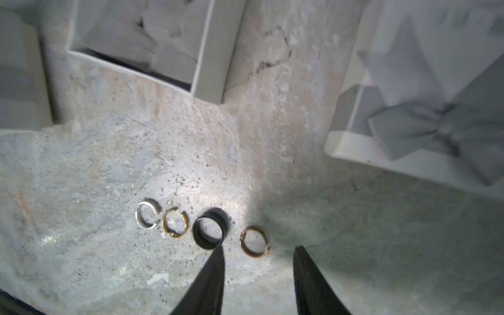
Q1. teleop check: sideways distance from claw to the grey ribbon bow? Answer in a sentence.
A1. The left/right gap between the gripper fingers and the grey ribbon bow measures 3.3 inches to the right.

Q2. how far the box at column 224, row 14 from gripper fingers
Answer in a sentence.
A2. The gap between the jaw tips and the box at column 224, row 14 is about 4.6 inches.

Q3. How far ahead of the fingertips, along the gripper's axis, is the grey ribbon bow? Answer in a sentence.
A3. The grey ribbon bow lies ahead of the gripper tips, along the gripper axis, by 0.3 inches.

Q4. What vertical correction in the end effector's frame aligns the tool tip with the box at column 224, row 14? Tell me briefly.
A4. Go 4.2 inches up.

